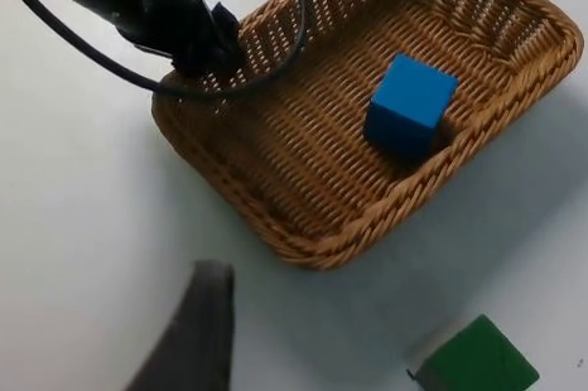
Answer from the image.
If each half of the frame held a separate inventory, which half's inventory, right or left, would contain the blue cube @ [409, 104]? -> right
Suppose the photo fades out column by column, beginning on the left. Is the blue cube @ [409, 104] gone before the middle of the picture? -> no
